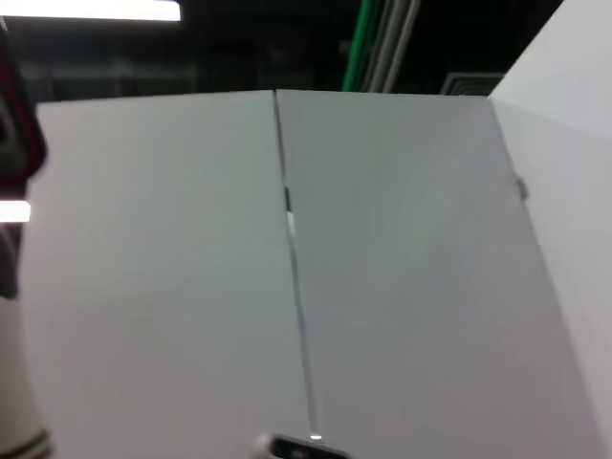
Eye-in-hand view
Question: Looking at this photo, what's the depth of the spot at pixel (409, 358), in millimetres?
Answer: ~772 mm

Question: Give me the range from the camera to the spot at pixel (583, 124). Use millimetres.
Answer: ~831 mm

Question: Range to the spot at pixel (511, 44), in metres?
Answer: ~2.391 m

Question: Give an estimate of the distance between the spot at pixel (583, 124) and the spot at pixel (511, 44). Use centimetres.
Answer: ~172.9 cm

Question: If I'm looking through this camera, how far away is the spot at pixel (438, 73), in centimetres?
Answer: ~244.8 cm

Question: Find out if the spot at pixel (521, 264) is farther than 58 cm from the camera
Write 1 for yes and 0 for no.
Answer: 1

